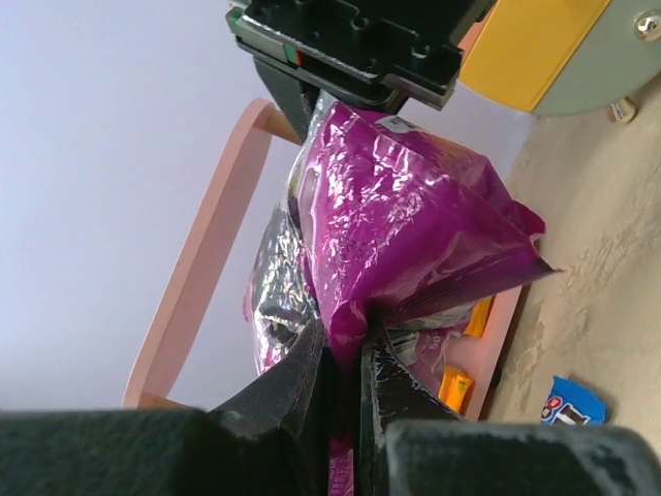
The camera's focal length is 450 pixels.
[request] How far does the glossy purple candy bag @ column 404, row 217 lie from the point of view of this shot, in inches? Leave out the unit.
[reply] 4
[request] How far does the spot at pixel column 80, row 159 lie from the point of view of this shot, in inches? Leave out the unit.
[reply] 31
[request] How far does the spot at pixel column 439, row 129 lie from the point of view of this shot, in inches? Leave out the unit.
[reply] 27
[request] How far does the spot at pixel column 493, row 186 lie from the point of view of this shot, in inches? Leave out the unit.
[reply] 5
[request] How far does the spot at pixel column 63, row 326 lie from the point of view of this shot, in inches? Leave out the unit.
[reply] 34
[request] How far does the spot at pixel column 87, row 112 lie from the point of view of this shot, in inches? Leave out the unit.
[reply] 30
